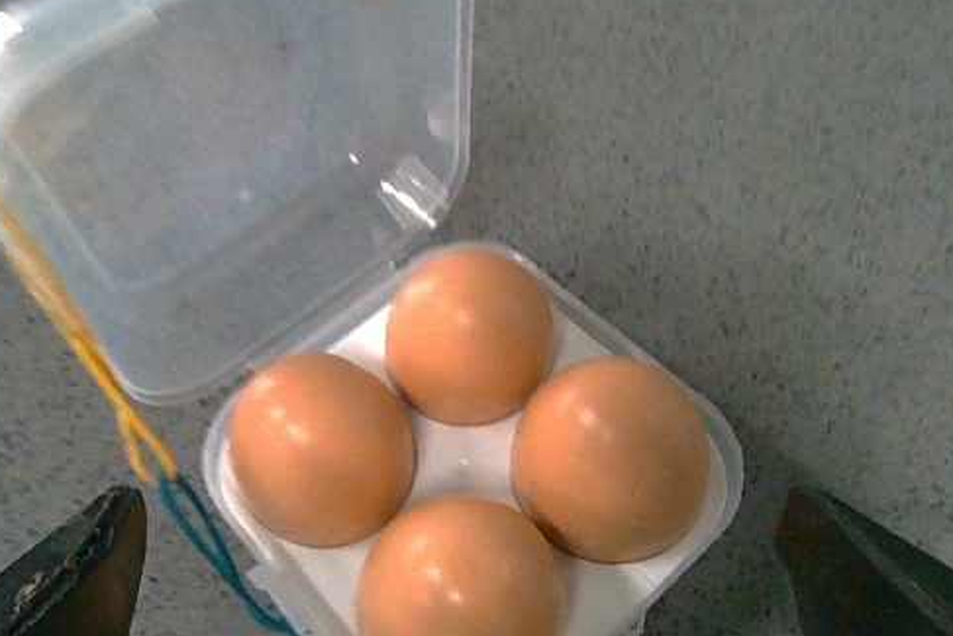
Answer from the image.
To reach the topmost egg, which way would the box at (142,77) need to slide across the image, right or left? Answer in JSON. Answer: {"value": "right"}
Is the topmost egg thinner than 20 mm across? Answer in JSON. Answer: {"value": false}
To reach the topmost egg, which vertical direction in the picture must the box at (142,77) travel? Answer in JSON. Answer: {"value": "down"}
